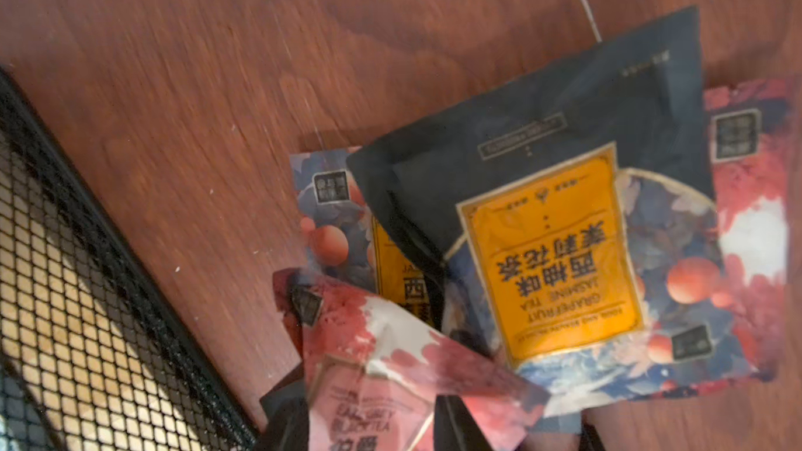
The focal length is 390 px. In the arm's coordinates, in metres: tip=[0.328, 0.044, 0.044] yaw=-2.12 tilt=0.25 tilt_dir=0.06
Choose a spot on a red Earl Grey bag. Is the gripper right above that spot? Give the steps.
Red Earl Grey bag: pixel (360, 436)
Spot straight below the gripper: (381, 425)
Error right in the picture ~ -0.005 m
Error up in the picture ~ -0.003 m
Picture right, in the arm's axes = (cos(yaw), sin(yaw)) = (cos(-2.12), sin(-2.12)) = (-0.522, -0.853)
Picture up, in the arm's axes = (-sin(yaw), cos(yaw)) = (0.853, -0.522)
Move = error right * picture right + error up * picture up = -0.005 * (-0.522, -0.853) + (-0.003) * (0.853, -0.522) = (0.000, 0.006) m
Goal = tip + move = (0.328, 0.044) + (0.000, 0.006) = (0.328, 0.050) m
Distance to move = sqrt(0.000**2 + 0.006**2) = 0.006 m
Lined up (within 0.02 m)? 0.006 < 0.02, so yes
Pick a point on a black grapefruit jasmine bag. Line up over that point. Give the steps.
Black grapefruit jasmine bag: pixel (554, 248)
Spot straight below the gripper: (381, 425)
Error right in the picture ~ 0.039 m
Error up in the picture ~ 0.039 m
Picture right, in the arm's axes = (cos(yaw), sin(yaw)) = (cos(-2.12), sin(-2.12)) = (-0.522, -0.853)
Picture up, in the arm's axes = (-sin(yaw), cos(yaw)) = (0.853, -0.522)
Move = error right * picture right + error up * picture up = 0.039 * (-0.522, -0.853) + 0.039 * (0.853, -0.522) = (0.013, -0.054) m
Goal = tip + move = (0.328, 0.044) + (0.013, -0.054) = (0.341, -0.010) m
Distance to move = sqrt(0.013**2 + (-0.054)**2) = 0.056 m
Lined up before the move (within 0.02 m)? 0.056 >= 0.02, so no
